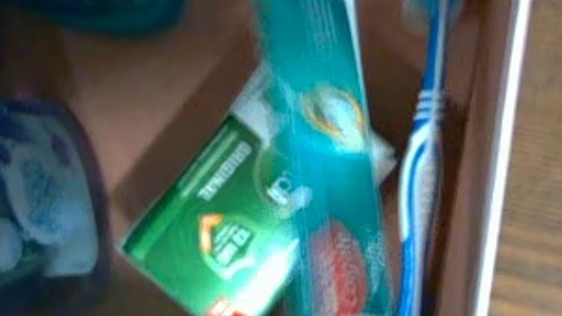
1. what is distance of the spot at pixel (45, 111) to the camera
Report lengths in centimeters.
22.7 centimeters
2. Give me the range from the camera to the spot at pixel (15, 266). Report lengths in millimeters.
176 millimeters
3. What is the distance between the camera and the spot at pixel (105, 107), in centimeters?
24.9 centimeters
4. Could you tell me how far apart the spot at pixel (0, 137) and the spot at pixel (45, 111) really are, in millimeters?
43 millimeters
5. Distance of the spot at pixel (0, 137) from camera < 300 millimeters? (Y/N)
Y
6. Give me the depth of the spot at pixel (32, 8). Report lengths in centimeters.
23.2 centimeters
